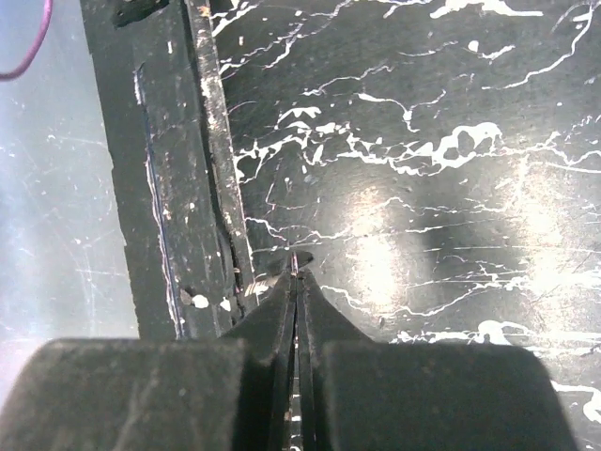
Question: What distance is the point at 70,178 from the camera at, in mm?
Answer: 412 mm

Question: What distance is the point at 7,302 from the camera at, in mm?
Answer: 485 mm

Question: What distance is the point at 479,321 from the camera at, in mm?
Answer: 247 mm

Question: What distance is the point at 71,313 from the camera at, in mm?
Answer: 429 mm

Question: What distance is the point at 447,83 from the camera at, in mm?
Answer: 245 mm

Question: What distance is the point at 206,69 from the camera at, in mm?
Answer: 334 mm

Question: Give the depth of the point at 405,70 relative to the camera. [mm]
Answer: 256 mm

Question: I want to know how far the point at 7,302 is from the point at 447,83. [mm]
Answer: 578 mm

